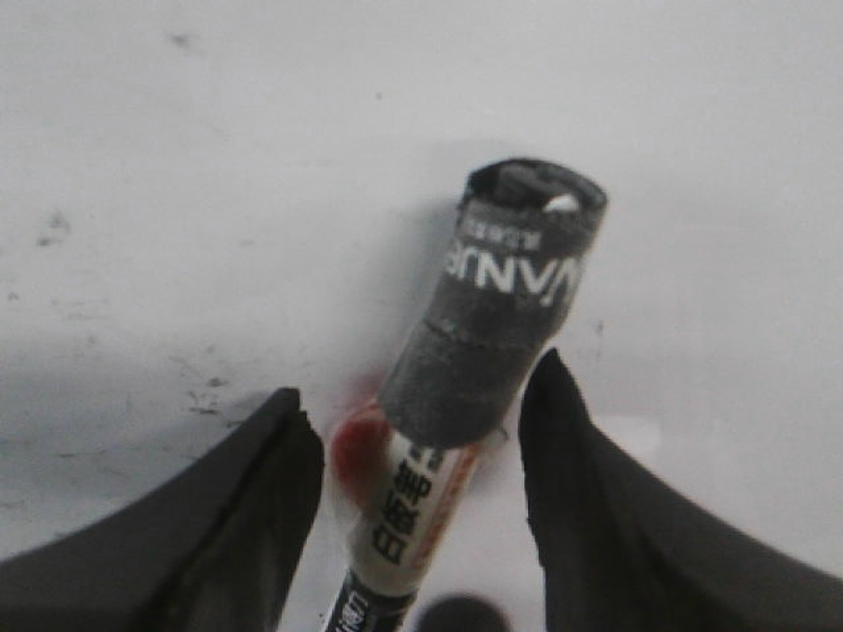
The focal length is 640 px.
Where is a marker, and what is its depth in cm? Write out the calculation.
Pixel: (405, 454)
Edge pixels: (391, 371), (499, 427)
Size in the image = √((499 − 391)² + (427 − 371)²) = 122 px
True size ≈ 1.9 cm
Distance = focal length × true size / size in the image = 640 × 1.9 / 122 = 10.0 cm
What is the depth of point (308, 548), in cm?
14.2
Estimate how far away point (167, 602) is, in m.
0.06
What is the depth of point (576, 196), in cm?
8.6
